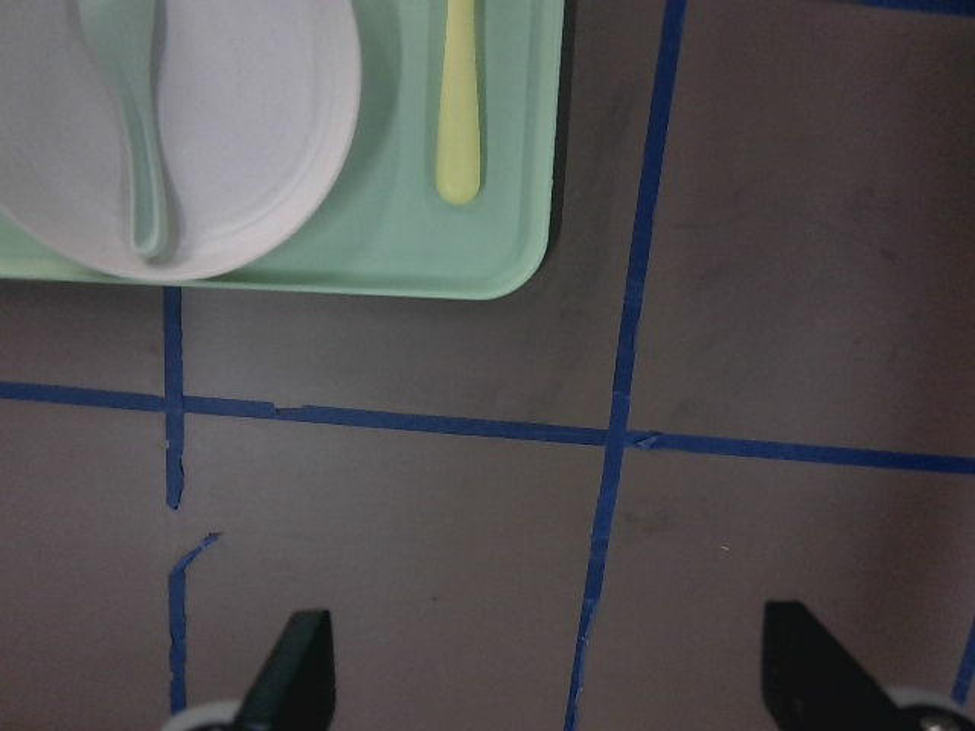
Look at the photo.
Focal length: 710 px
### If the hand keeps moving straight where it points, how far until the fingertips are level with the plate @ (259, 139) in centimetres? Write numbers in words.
twenty-one centimetres

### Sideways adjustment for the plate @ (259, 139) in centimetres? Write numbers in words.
left by thirteen centimetres

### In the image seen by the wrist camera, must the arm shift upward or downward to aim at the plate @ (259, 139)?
up

